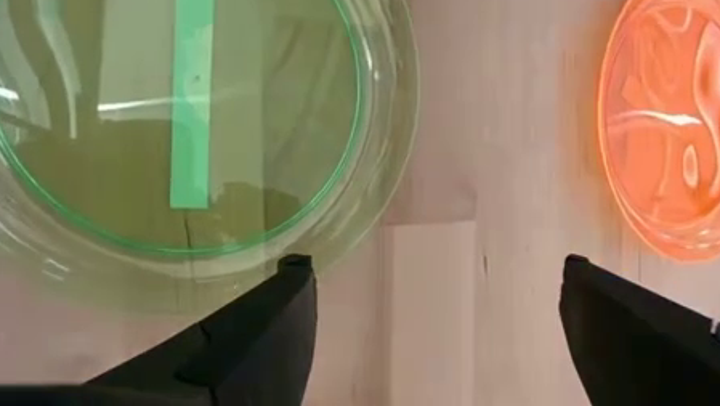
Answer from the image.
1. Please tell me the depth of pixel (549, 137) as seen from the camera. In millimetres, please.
241 millimetres
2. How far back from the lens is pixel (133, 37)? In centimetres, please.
17.3 centimetres
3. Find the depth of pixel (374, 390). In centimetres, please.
21.6 centimetres
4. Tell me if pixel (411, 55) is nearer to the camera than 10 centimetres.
no
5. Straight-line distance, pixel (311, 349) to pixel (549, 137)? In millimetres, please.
183 millimetres
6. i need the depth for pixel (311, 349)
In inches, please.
3.9 inches
